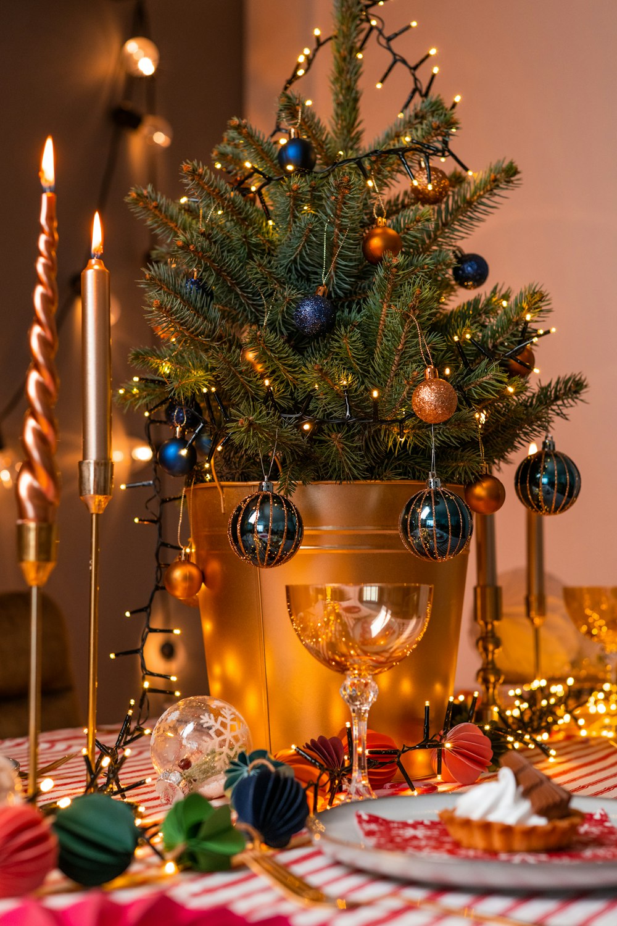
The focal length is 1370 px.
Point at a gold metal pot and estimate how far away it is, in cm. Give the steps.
Position in the image: (270, 636)
Edges: (190, 503), (442, 714)
Apparent size = √((442 − 190)² + (714 − 503)²) = 329 px
Physical size ≈ 27.0 cm
Distance from the camera = focal length × physical size ÷ apparent size = 1370 × 27.0 ÷ 329 = 112.4 cm
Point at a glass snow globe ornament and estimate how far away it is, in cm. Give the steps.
Position in the image: (196, 746)
Edges: (161, 799), (226, 701)
Apparent size = √((226 − 161)² + (799 − 701)²) = 118 px
Physical size ≈ 8.7 cm
Distance from the camera = focal length × physical size ÷ apparent size = 1370 × 8.7 ÷ 118 = 101.0 cm
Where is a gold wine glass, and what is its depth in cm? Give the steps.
Position in the image: (359, 644)
Edges: (359, 586), (359, 799)
Apparent size = 799 − 586 = 213 px
Physical size ≈ 14.9 cm
Distance from the camera = focal length × physical size ÷ apparent size = 1370 × 14.9 ÷ 213 = 95.8 cm
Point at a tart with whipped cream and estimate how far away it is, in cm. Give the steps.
Position in the image: (513, 811)
Edges: (439, 815), (582, 815)
Apparent size = 582 − 439 = 143 px
Physical size ≈ 8.4 cm
Distance from the camera = focal length × physical size ÷ apparent size = 1370 × 8.4 ÷ 143 = 80.5 cm
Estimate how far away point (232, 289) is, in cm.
122.9
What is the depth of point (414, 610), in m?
0.962
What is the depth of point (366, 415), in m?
1.160
